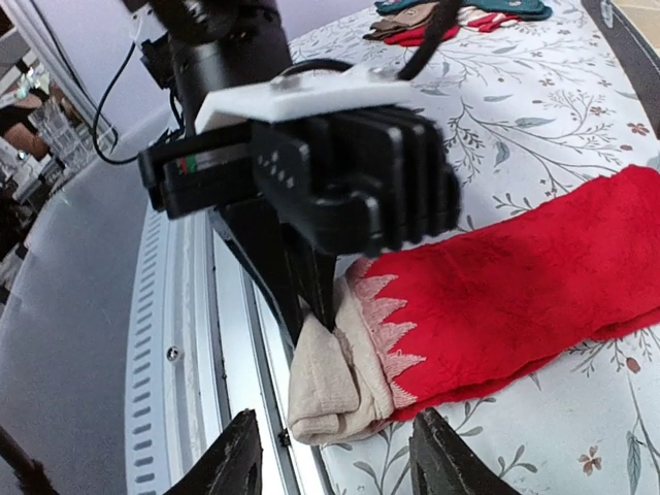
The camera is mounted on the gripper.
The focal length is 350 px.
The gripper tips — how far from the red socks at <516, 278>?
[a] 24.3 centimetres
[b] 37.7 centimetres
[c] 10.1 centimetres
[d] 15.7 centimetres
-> c
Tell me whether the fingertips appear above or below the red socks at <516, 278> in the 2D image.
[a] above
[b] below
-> b
